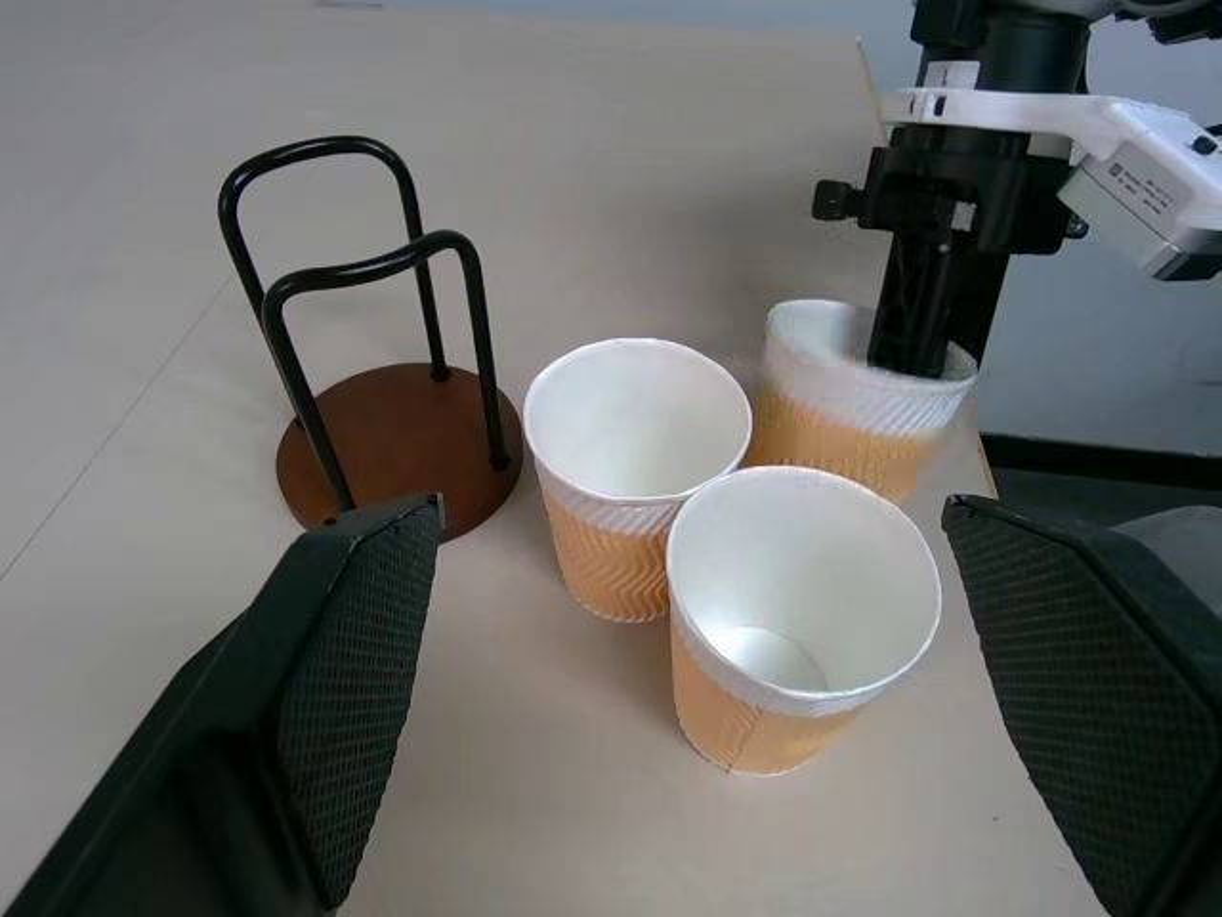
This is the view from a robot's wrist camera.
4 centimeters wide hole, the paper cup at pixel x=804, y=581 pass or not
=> no
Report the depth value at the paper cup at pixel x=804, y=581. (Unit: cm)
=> 23.9 centimeters
